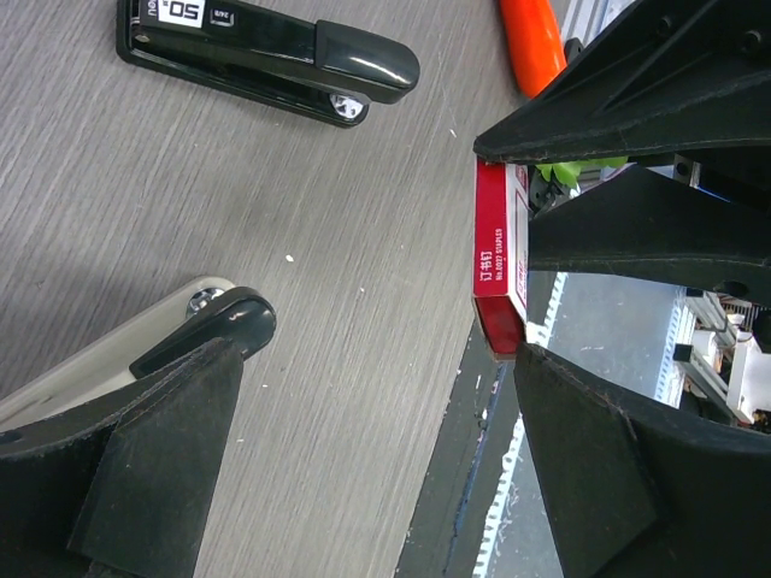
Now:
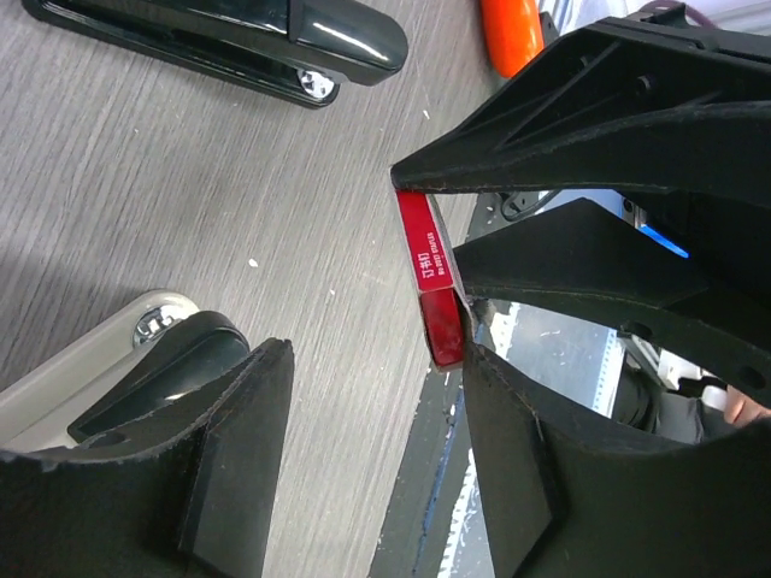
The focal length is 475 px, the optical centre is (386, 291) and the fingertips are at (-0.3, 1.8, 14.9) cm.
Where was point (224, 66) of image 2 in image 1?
[268, 93]
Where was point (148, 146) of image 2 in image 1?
[204, 157]
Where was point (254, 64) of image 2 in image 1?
[294, 91]
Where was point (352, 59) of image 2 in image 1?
[370, 81]
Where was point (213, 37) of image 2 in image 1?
[258, 69]
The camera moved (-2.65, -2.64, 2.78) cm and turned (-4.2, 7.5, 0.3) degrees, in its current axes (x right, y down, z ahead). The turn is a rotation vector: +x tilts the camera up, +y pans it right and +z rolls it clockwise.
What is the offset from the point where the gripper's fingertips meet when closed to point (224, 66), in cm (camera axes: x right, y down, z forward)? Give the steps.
Match in image 1: (268, 93)
Lens distortion: small
Corrected for the turn = (268, 93) rotated by (4.2, -7.5, -0.3) degrees = (193, 42)
Shift in x = 193 - 224 = -31 px
Pixels from centre = 193 - 386 = -193 px
Depth = (focal length · move right - pixels from centre · move ahead) / shift = (475 · (-2.65) - (-193) · 2.78) / (-31) = (-1258.75 - (-536.54)) / (-31) = -722.21 / (-31) = 23.3 cm
Right of the camera ≈ -8.0 cm
Down from the camera ≈ -11.2 cm
Offset = (right, down, depth) - fingertips = (-8.0, -11.2, 23.3) - (-0.3, 1.8, 14.9) = (-7.7, -13.0, 8.4) cm
Between the fingers? no
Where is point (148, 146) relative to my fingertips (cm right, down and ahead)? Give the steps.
Match in image 1: (204, 157)
Lens distortion: small
Corrected for the turn = (204, 157) rotated by (4.2, -7.5, -0.3) degrees = (122, 110)
Shift in y = 110 - 146 = -36 px
Pixels from centre = 110 - 291 = -181 px
Depth = (focal length · move down - pixels from centre · move ahead) / shift = (475 · (-2.64) - (-181) · 2.78) / (-36) = (-1254 - (-503.18)) / (-36) = -750.82 / (-36) = 20.9 cm
Right of the camera = (x - centre x) · depth / focal length = (148 - 386) · 20.9 / 475 = -10.5 cm
Down from the camera = (y - centre y) · depth / focal length = (146 - 291) · 20.9 / 475 = -6.4 cm
Offset = (right, down, depth) - fingertips = (-10.5, -6.4, 20.9) - (-0.3, 1.8, 14.9) = (-10.2, -8.2, 6.0) cm
Between the fingers? no
